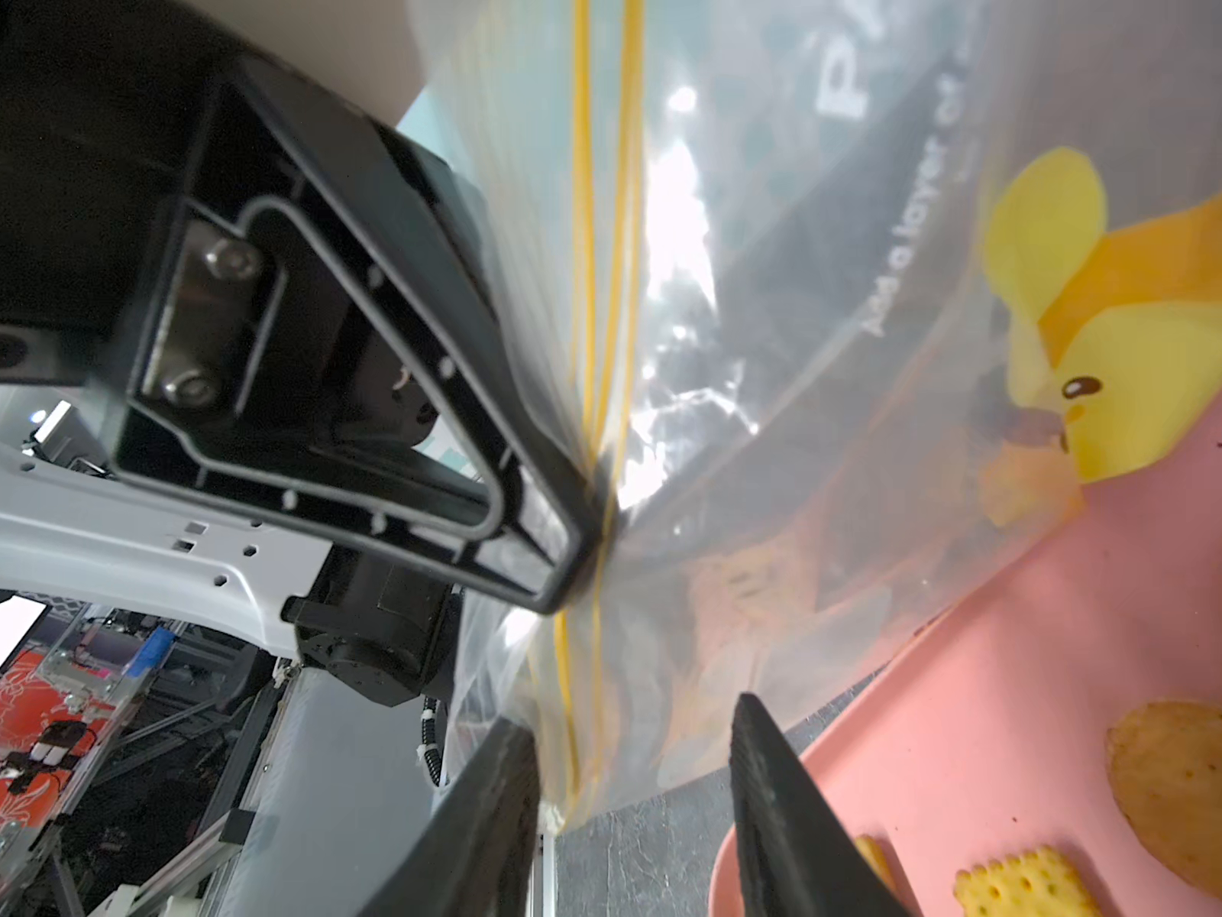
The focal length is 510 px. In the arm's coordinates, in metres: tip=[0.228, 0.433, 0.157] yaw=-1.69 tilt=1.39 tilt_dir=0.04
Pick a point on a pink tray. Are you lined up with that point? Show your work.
Pink tray: at (956, 766)
Spot straight below the gripper: (931, 885)
Offset right in the picture ≈ 0.021 m
Offset up in the picture ≈ 0.027 m
Picture right, in the arm's axes = (cos(yaw), sin(yaw)) = (cos(-1.69), sin(-1.69)) = (-0.119, -0.993)
Picture up, in the arm's axes = (-sin(yaw), cos(yaw)) = (0.993, -0.119)
Move = offset right * picture right + offset up * picture up = 0.021 * (-0.119, -0.993) + 0.027 * (0.993, -0.119) = (0.024, -0.024) m
New position = tip + move = (0.228, 0.433) + (0.024, -0.024) = (0.252, 0.409) m
Length of the move = sqrt(0.024^2 + (-0.024)^2) = 0.034 m
Lined up (within 0.02 m)? 0.034 >= 0.02, so no
